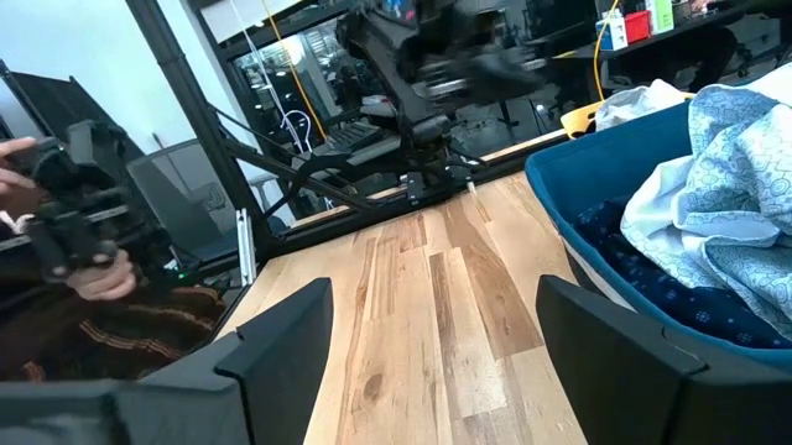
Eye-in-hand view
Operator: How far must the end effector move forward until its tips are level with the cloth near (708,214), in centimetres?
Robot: 11.7 centimetres in the pointing direction.
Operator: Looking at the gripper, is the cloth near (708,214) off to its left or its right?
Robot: Should be right.
